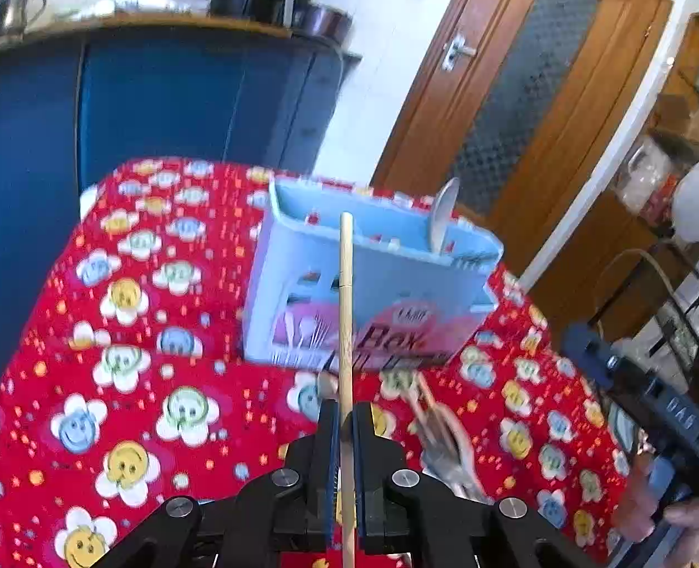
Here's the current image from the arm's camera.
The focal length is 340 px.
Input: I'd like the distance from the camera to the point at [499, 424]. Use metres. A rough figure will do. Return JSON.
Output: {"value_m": 0.26}
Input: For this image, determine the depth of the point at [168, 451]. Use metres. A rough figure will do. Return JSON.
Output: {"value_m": 0.16}
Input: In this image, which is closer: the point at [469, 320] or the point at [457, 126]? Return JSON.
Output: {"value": "point at [469, 320]"}
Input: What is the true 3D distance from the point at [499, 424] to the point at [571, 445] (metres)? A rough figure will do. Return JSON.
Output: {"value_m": 0.10}
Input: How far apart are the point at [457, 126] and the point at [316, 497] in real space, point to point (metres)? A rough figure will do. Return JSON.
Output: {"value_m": 1.52}
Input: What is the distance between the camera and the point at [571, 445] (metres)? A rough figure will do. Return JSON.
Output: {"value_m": 0.26}
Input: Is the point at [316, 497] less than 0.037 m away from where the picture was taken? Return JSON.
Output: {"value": false}
